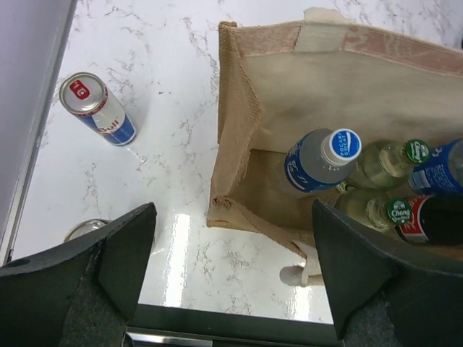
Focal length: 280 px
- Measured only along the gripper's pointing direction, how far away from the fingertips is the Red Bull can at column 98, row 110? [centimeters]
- 18.5 cm
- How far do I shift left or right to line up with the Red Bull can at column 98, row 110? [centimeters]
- 15.8 cm left
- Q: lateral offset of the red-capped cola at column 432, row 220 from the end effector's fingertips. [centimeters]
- 20.4 cm right
